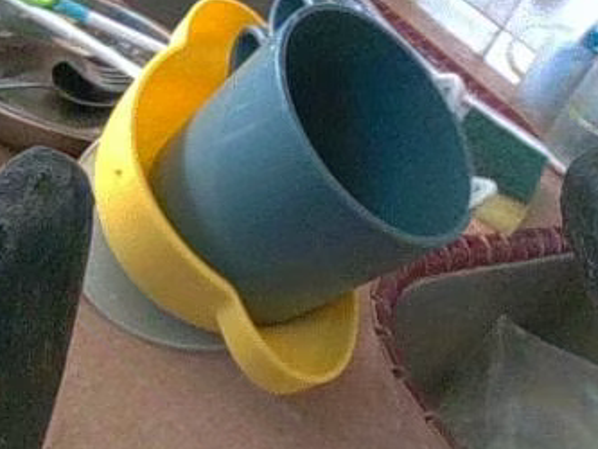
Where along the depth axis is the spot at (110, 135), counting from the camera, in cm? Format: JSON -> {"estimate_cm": 22.7}
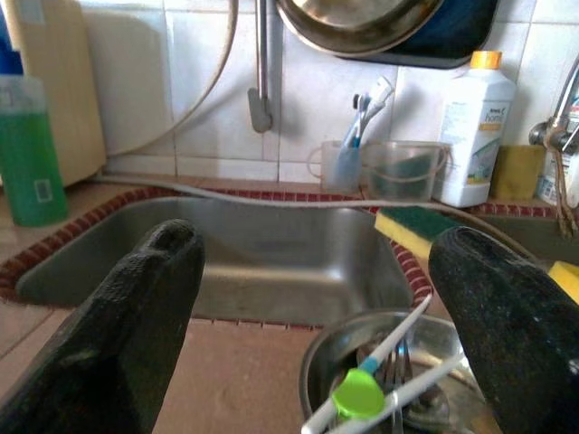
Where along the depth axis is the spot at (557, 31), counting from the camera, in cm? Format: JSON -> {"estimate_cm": 54.6}
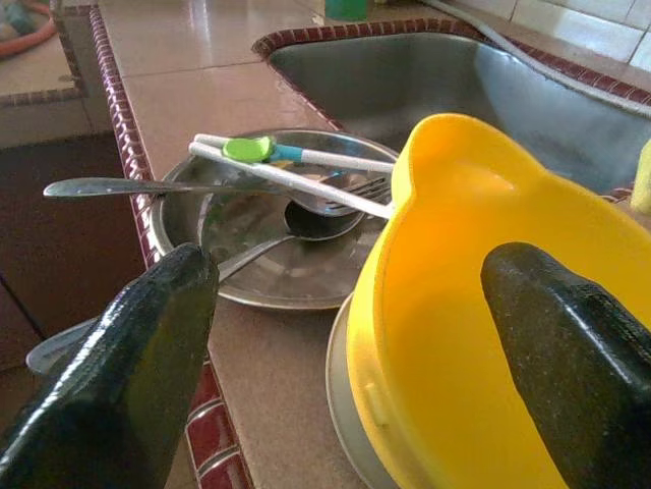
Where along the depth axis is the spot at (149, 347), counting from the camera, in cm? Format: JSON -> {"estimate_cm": 6.3}
